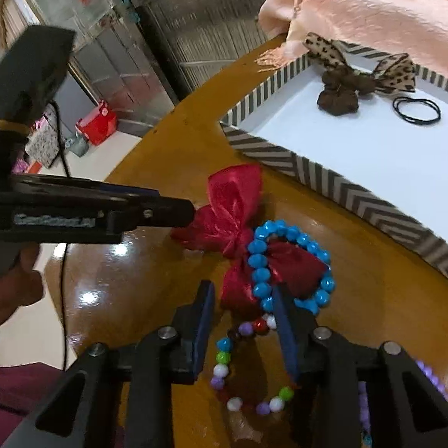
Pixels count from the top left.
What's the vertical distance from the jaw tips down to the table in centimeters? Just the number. 3.0
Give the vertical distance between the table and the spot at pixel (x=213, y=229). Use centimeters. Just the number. 2.0
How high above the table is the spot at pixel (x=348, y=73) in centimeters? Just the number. 2.7
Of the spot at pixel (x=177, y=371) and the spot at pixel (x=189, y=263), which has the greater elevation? spot at pixel (x=177, y=371)
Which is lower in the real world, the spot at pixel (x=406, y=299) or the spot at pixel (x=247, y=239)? spot at pixel (x=406, y=299)
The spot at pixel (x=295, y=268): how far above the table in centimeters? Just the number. 1.7
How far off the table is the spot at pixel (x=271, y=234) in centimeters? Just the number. 1.9
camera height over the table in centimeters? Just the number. 15.6
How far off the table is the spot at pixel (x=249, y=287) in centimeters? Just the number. 1.9
